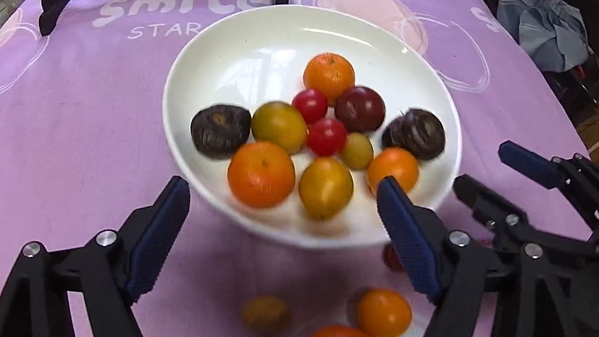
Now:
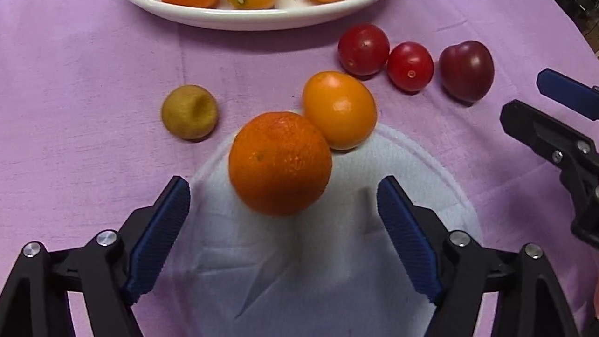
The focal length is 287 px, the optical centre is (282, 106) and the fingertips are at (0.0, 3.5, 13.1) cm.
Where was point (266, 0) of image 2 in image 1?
[338, 210]
